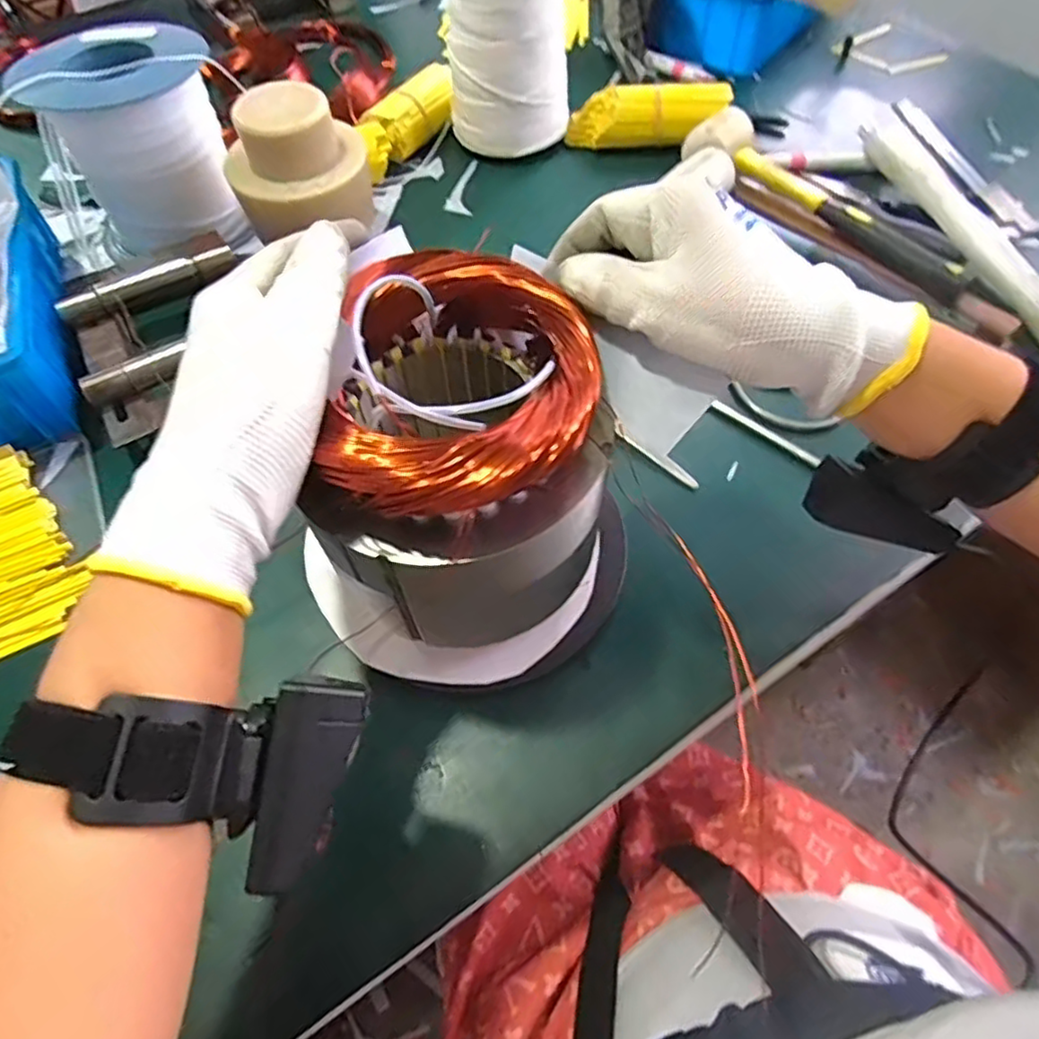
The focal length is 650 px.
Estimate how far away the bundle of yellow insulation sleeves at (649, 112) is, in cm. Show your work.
Endpoints: (575, 111), (729, 106)
True span ≈ 15.1 cm
Apparent span = sqrt((729 - 575)^2 + (111 - 106)^2) = 154 px
Depth = focal length * true span / apparent span = 650 * 15.1 / 154 = 63.7 cm
